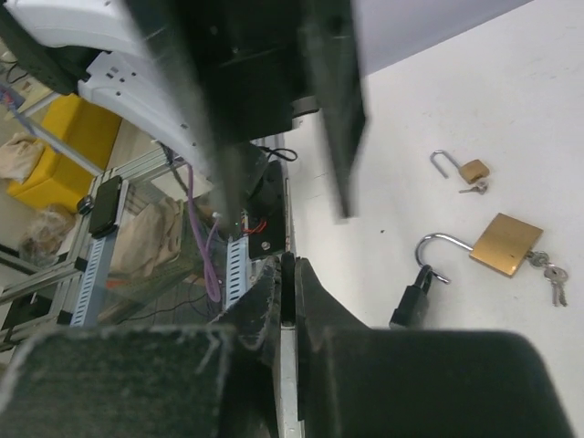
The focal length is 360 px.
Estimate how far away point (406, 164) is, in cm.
54.1
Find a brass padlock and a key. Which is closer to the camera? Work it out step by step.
Brass padlock: at (473, 171), depth ≈ 47.2 cm
Key: at (554, 274), depth ≈ 37.9 cm
Depths: 37.9 < 47.2
Answer: key
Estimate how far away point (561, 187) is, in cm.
42.5
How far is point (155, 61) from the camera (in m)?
0.15
